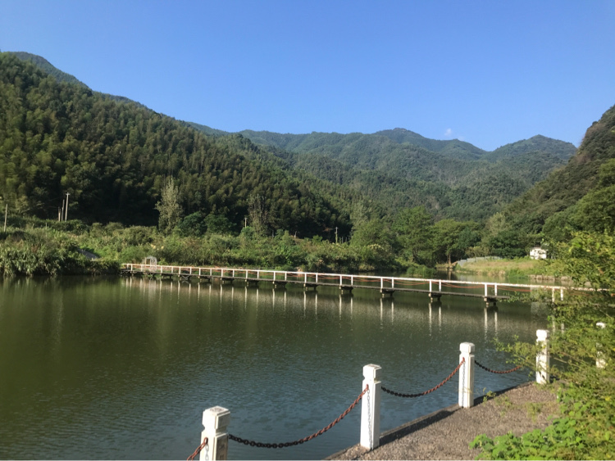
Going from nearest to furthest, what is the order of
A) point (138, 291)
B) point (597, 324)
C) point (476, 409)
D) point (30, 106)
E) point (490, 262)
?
point (597, 324), point (476, 409), point (138, 291), point (490, 262), point (30, 106)

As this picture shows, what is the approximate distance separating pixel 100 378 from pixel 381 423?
5174 millimetres

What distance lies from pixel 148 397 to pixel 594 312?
6420mm

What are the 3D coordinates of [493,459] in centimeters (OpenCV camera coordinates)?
(166, 206, 389)

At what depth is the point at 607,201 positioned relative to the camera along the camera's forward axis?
31641mm

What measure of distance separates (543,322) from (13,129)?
74.5 meters

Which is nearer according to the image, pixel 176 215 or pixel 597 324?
pixel 597 324

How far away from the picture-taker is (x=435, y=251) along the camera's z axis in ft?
199

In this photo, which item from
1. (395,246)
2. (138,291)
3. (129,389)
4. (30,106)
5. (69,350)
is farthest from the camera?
(30,106)

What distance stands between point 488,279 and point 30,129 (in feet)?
228

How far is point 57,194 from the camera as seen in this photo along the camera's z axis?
63250mm

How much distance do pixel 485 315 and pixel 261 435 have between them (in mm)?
13872

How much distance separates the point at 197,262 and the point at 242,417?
32062 mm

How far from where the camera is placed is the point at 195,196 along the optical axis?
253 ft

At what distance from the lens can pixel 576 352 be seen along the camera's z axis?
405 centimetres

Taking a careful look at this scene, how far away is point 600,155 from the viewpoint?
66.9 m

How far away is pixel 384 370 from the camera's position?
8891mm

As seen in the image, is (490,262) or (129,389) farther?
(490,262)

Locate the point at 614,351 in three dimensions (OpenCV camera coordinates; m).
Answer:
(2.40, 0.95, 3.39)

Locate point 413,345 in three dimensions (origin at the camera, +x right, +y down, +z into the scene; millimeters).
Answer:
(2796, 3044, 11430)

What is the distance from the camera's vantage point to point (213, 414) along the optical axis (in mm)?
3408

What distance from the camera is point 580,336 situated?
3902mm

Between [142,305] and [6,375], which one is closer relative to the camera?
[6,375]
